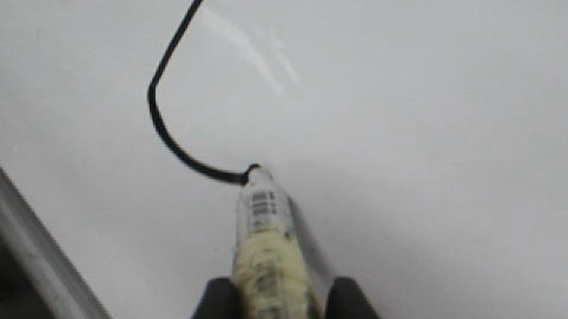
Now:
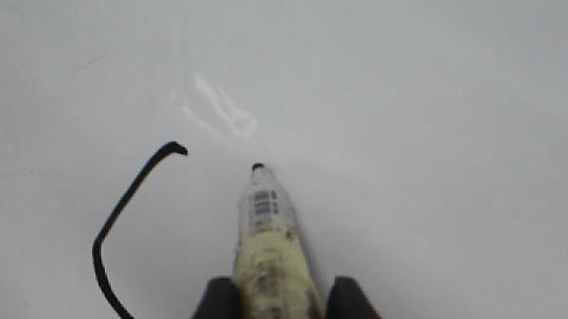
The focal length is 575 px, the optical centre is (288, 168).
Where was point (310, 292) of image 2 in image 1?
on the gripper
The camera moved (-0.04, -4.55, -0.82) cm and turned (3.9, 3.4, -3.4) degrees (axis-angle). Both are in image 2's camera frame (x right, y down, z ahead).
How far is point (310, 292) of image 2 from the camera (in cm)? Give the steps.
Match in image 1: it moves with the camera, so can't triangulate
Depth ≈ 10.9 cm
